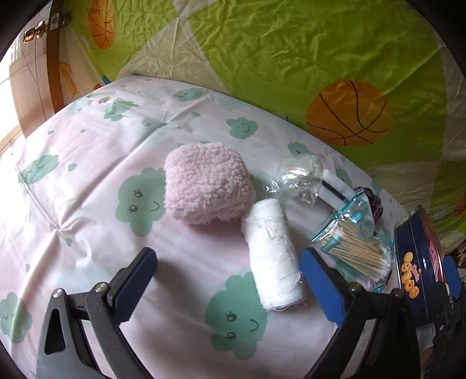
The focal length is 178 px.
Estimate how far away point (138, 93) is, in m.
0.24
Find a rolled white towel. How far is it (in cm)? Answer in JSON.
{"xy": [272, 256], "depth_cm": 11.6}
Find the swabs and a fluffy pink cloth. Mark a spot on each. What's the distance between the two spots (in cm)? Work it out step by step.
Swabs: pixel (354, 250), depth ~ 13.6 cm
Fluffy pink cloth: pixel (206, 183), depth ~ 12.2 cm
Gap across the image ~ 15.2 cm
Depth gap = 13.6 - 12.2 = 1.4 cm
Total distance = sqrt(gap across the image**2 + depth gap**2) = sqrt(15.2**2 + 1.4**2) = 15.3 cm
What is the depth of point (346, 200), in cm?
14.7
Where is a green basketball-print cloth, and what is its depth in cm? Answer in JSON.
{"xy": [291, 58], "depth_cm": 18.3}
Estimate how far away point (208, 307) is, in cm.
10.4
